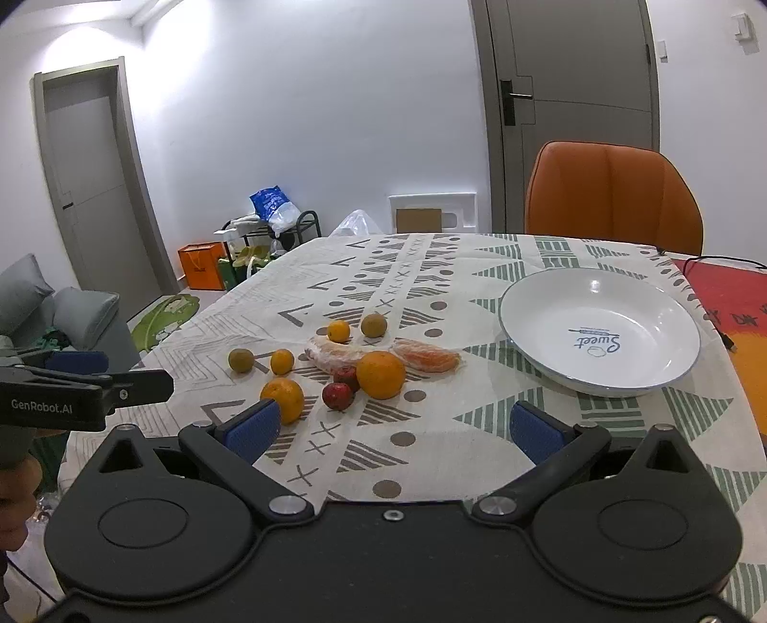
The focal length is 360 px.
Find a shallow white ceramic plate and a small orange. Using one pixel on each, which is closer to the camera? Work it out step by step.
Shallow white ceramic plate: at (605, 334), depth ≈ 31.6 cm
Small orange: at (286, 392), depth ≈ 27.3 cm
Comparison: 27.3 < 31.6
Answer: small orange
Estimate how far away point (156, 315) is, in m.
2.219
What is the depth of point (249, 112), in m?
1.776
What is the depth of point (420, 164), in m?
1.694
